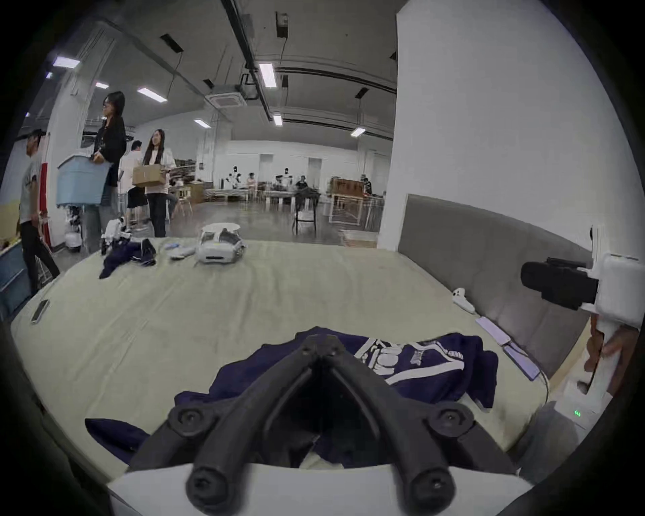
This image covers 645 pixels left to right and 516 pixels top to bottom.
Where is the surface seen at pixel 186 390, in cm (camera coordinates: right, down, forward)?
(-24.3, 23.5, 22.8)

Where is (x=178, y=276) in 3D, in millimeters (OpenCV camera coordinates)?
(-520, 64, 563)

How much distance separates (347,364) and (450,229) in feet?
2.903

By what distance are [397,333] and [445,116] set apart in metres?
1.153

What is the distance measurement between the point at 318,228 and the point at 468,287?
3357mm

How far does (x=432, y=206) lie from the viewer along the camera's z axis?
0.861 m

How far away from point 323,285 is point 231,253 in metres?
0.389

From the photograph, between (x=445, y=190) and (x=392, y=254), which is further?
(x=392, y=254)

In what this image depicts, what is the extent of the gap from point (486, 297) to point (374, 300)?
0.445 meters

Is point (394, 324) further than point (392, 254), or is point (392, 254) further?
point (392, 254)

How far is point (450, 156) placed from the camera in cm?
75.9

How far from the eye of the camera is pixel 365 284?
2.298ft

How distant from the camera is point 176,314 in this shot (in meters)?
0.396

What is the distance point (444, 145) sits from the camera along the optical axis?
79.5 centimetres

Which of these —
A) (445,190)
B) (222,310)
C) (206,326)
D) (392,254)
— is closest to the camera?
(206,326)

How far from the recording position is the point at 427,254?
2.947 feet

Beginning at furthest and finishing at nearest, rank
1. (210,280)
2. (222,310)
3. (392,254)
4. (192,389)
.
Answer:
(392,254) → (210,280) → (222,310) → (192,389)

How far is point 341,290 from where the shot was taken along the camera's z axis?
0.640 metres

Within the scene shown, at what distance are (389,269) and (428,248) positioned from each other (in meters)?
0.250

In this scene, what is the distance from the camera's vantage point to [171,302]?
0.433 metres

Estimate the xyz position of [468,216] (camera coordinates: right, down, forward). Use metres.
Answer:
(0.603, -0.176, 0.631)

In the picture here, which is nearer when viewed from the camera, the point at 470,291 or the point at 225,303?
the point at 225,303

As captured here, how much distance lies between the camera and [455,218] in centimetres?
71.0
